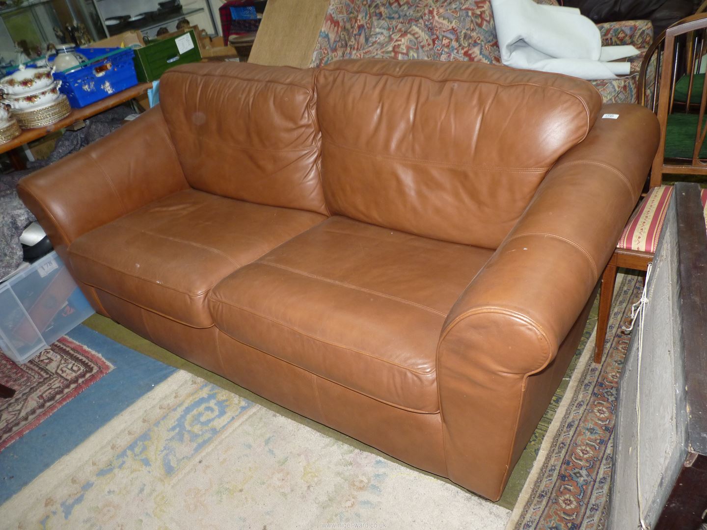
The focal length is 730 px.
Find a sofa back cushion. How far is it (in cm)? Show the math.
Pixel: (443, 142)
Edges: (322, 150), (587, 131)
Apparent size = √((587 − 322)² + (150 − 131)²) = 266 px
Real size ≈ 84.0 cm
Distance = focal length × real size ÷ apparent size = 730 × 84.0 ÷ 266 = 230.5 cm
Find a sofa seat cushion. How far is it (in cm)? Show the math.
Pixel: (351, 307)
Edges: (209, 299), (447, 311)
Apparent size = √((447 − 209)² + (311 − 299)²) = 238 px
Real size ≈ 70.2 cm
Distance = focal length × real size ÷ apparent size = 730 × 70.2 ÷ 238 = 215.3 cm
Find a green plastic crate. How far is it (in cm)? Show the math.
Pixel: (165, 56)
Edges: (135, 69), (196, 41)
Apparent size = √((196 − 135)² + (69 − 41)²) = 67 px
Real size ≈ 30.0 cm
Distance = focal length × real size ÷ apparent size = 730 × 30.0 ÷ 67 = 326.9 cm
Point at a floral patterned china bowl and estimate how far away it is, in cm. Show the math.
Pixel: (34, 97)
Edges: (9, 104), (59, 91)
Apparent size = √((59 − 9)² + (104 − 91)²) = 52 px
Real size ≈ 20.4 cm
Distance = focal length × real size ÷ apparent size = 730 × 20.4 ÷ 52 = 286.4 cm
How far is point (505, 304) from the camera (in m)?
1.75
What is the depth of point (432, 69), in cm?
236.8
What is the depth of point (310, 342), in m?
2.10
